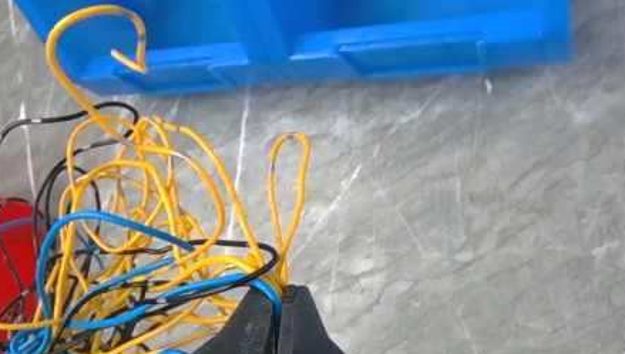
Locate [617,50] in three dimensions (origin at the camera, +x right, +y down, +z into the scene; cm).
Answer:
(15.6, -6.5, 32.3)

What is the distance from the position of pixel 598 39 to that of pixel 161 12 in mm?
294

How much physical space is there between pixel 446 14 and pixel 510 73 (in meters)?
0.053

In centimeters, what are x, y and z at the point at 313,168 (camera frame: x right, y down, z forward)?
(0.1, -0.5, 37.9)

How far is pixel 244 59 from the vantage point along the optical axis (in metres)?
0.350

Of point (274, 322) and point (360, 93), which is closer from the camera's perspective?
point (274, 322)

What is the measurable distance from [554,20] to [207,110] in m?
0.232

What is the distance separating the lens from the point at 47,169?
47.6cm

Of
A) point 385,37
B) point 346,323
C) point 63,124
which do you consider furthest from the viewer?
point 63,124

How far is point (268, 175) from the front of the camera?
0.392m

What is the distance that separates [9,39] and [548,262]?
469mm

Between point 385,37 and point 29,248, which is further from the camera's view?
point 29,248

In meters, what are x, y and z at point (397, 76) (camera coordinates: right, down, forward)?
(0.047, -0.055, 0.347)

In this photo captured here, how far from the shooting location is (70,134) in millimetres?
474

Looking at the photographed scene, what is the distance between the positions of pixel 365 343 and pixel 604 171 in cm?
15.3

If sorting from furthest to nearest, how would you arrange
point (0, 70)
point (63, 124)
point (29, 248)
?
point (0, 70)
point (63, 124)
point (29, 248)

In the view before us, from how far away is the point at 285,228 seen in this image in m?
0.378

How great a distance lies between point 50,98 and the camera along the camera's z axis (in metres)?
0.494

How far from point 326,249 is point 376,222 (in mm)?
34

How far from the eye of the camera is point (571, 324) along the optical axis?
0.299 m

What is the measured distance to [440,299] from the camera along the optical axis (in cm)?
32.8

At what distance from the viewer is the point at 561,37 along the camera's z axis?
0.938 ft

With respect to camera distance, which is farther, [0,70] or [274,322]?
[0,70]
